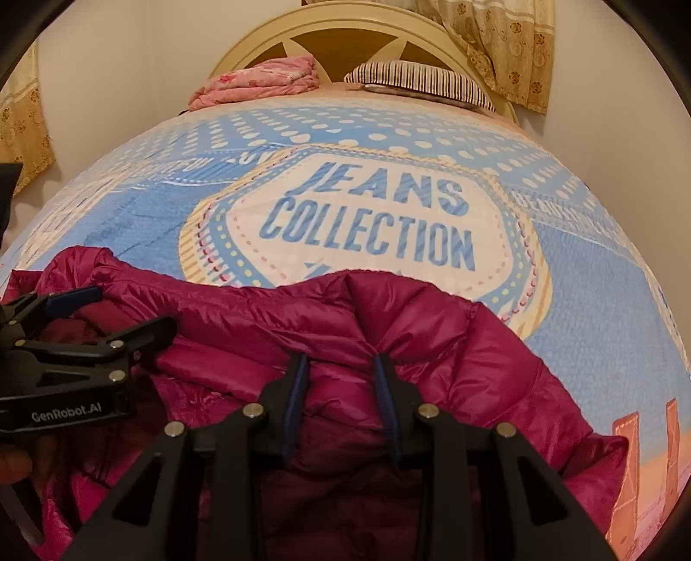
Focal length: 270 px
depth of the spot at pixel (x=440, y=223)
20.2 centimetres
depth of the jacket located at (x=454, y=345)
11.4 centimetres
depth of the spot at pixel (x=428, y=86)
75.4 centimetres
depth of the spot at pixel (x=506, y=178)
29.3 centimetres
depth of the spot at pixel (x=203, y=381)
10.8 centimetres
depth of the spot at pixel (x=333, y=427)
9.4 centimetres
